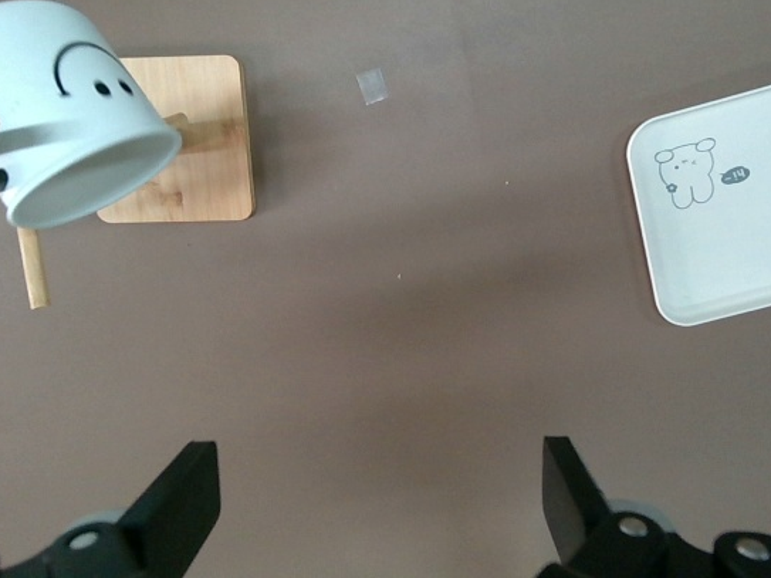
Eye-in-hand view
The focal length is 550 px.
- Estimate the sideways and vertical offset of the white cup at (81, 138) from the gripper's line of sight. (Unit: mm) Reply in plain English.
- Depth aside, aligning with the white cup at (81, 138) needs a move of 163 mm left and 106 mm up.
- How far is it, along the gripper's heading, from the fingertips to the white cup at (81, 138) in mm? Reply in plain English.
- Depth-wise, along the approach, the white cup at (81, 138) lies in front of the fingers by 125 mm.
